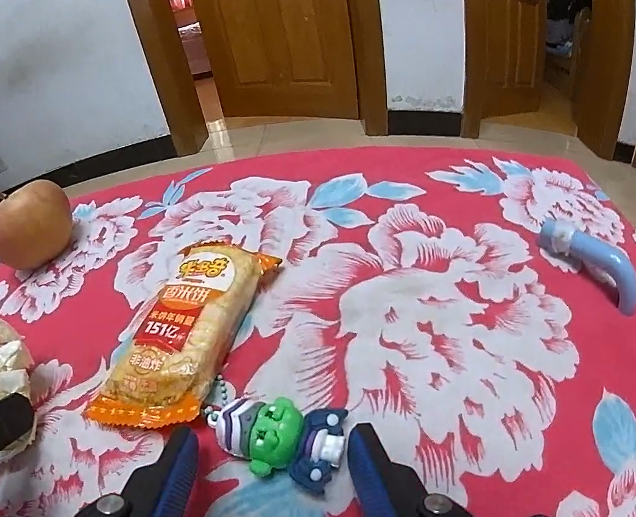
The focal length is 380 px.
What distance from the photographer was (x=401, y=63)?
142.9cm

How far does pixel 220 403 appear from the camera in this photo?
0.134 meters

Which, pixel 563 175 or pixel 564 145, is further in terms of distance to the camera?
pixel 564 145

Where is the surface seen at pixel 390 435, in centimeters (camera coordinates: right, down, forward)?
(2.7, 6.1, 12.1)

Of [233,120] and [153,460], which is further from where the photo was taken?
[233,120]

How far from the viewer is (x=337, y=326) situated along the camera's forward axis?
0.160m

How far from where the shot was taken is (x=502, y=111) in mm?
1883

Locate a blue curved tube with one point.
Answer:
(599,262)

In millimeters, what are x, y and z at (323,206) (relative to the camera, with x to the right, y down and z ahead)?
(4, -32, 233)

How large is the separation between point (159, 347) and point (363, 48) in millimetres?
1625

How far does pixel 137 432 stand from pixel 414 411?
0.111m

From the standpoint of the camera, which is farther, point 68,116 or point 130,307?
point 68,116

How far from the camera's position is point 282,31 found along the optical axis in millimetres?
1607

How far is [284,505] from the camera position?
0.339ft

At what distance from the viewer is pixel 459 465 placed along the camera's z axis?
11.0 cm

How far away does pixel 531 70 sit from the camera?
1.836m

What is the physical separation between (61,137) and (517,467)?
212.7cm

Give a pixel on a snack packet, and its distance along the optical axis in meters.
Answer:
(182, 335), 0.136 meters

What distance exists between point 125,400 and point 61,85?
1918mm

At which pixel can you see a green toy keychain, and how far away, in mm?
[279,443], 105 mm
